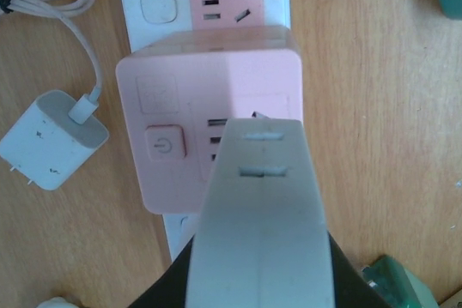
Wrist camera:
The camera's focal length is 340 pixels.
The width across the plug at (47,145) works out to 0.041 m.
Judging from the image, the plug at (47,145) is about 0.058 m long.
